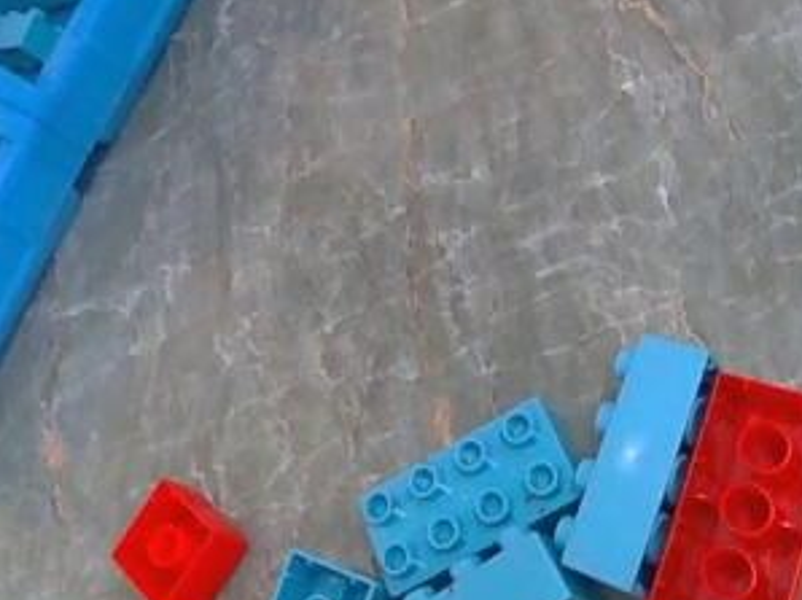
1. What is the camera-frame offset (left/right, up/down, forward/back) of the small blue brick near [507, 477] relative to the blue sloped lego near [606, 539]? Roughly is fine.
2 centimeters to the left, then 1 centimeter up, then 4 centimeters forward
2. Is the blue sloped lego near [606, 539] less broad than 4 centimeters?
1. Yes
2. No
1. Yes
